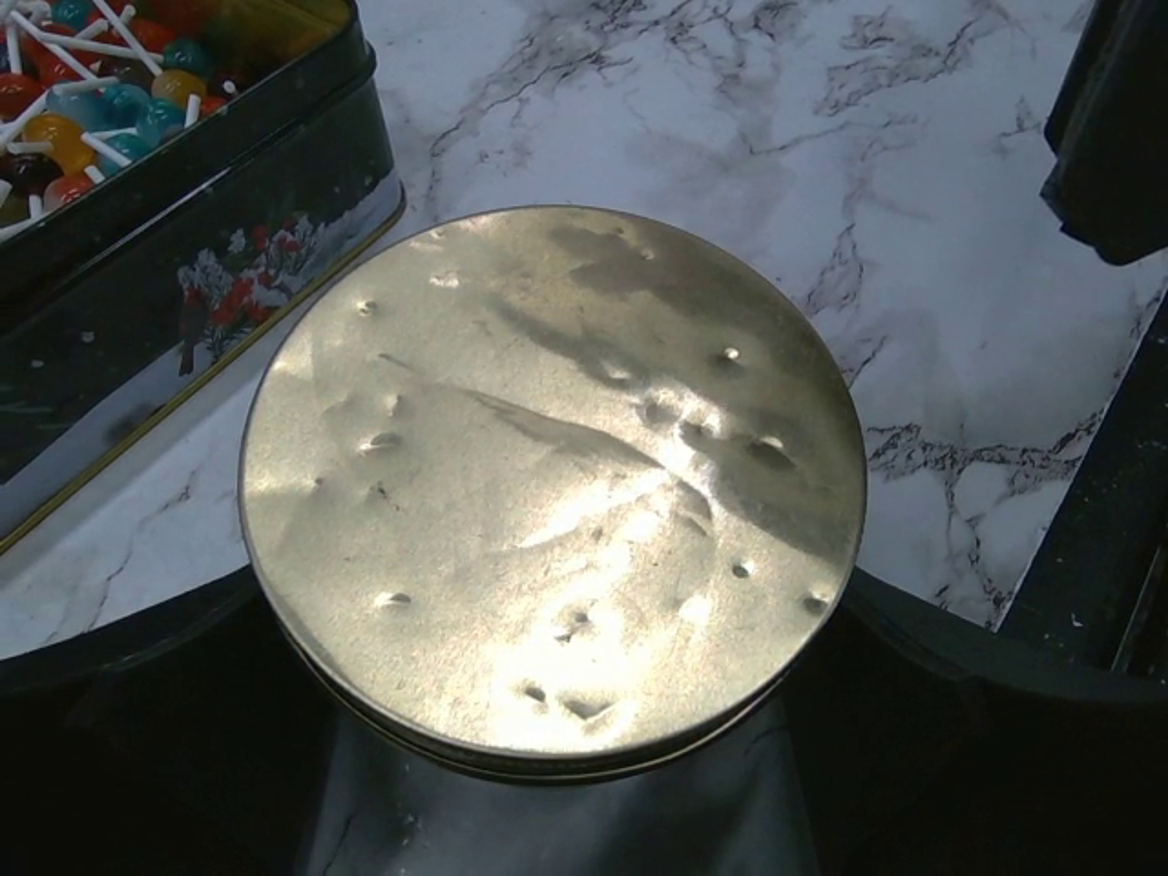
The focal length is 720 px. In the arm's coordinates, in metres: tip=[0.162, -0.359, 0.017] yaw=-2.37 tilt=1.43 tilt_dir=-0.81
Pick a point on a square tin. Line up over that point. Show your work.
Square tin: pixel (201, 274)
Going straight down, the gripper lands at: (557, 537)
Error right in the picture: about -0.080 m
Error up in the picture: about 0.051 m
Picture right, in the arm's axes = (cos(yaw), sin(yaw)) = (cos(-2.37), sin(-2.37)) = (-0.717, -0.697)
Picture up, in the arm's axes = (-sin(yaw), cos(yaw)) = (0.697, -0.717)
Move = error right * picture right + error up * picture up = -0.080 * (-0.717, -0.697) + 0.051 * (0.697, -0.717) = (0.093, 0.019) m
New position = tip + move = (0.162, -0.359) + (0.093, 0.019) = (0.255, -0.340) m
Length of the move = sqrt(0.093^2 + 0.019^2) = 0.095 m
Lined up already (within 0.02 m)? 0.095 >= 0.02, so no
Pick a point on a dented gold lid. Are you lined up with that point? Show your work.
Dented gold lid: pixel (548, 475)
Going straight down, the gripper lands at: (557, 537)
Error right in the picture: about -0.002 m
Error up in the picture: about -0.019 m, ignoring height (the point only appears above the landing spot because of the viewpoint)
Picture right, in the arm's axes = (cos(yaw), sin(yaw)) = (cos(-2.37), sin(-2.37)) = (-0.717, -0.697)
Picture up, in the arm's axes = (-sin(yaw), cos(yaw)) = (0.697, -0.717)
Move = error right * picture right + error up * picture up = -0.002 * (-0.717, -0.697) + (-0.019) * (0.697, -0.717) = (-0.012, 0.015) m
New position = tip + move = (0.162, -0.359) + (-0.012, 0.015) = (0.150, -0.344) m
Length of the move = sqrt((-0.012)^2 + 0.015^2) = 0.019 m
Lined up (within 0.02 m)? 0.019 < 0.02, so yes
